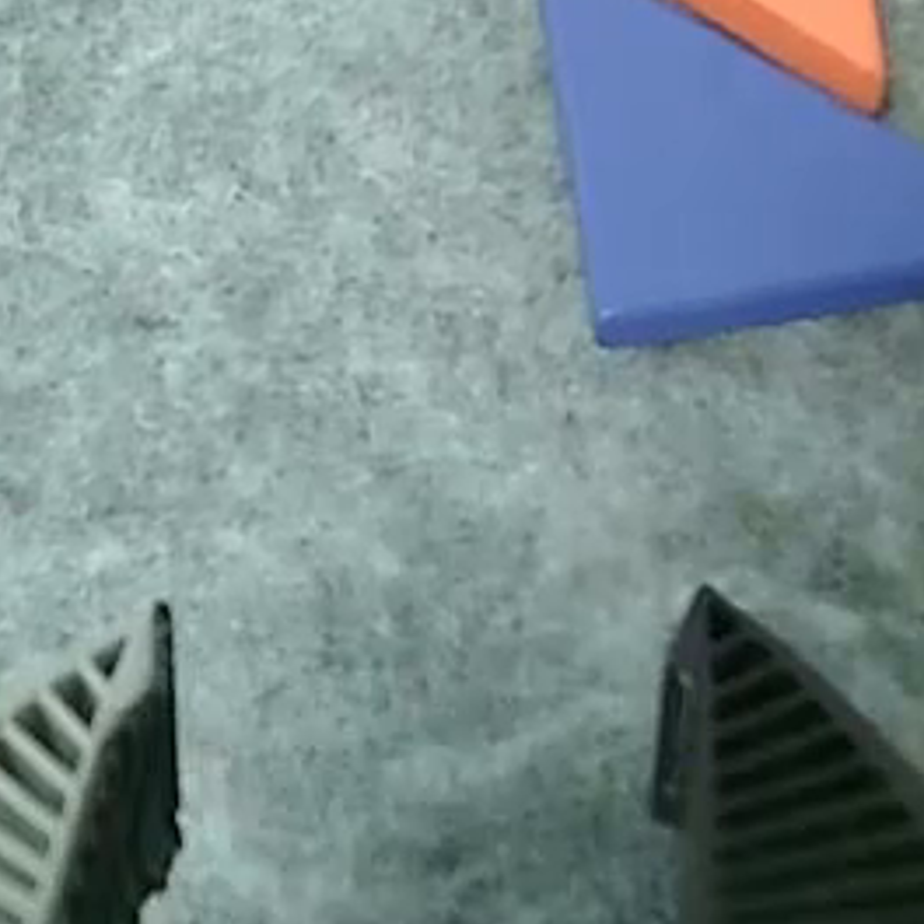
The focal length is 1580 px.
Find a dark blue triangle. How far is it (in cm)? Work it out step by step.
Position in the image: (743, 204)
Edges: (679, 338), (818, 87)
Size in the image = sqrt((818 - 679)^2 + (338 - 87)^2) = 287 px
True size ≈ 3.0 cm
Depth = focal length * true size / size in the image = 1580 * 3.0 / 287 = 16.5 cm
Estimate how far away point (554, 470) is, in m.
0.166
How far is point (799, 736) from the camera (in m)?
0.107
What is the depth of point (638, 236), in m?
0.162
